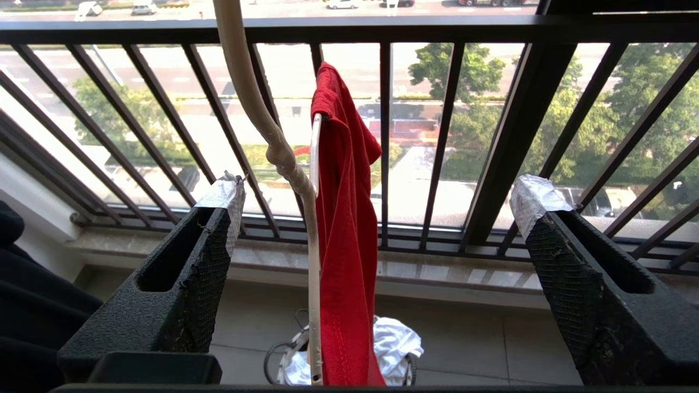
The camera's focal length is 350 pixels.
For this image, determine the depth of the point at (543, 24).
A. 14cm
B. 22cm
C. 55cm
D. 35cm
C
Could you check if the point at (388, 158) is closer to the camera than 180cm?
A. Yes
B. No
A
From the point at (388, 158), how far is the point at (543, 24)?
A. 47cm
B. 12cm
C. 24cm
A
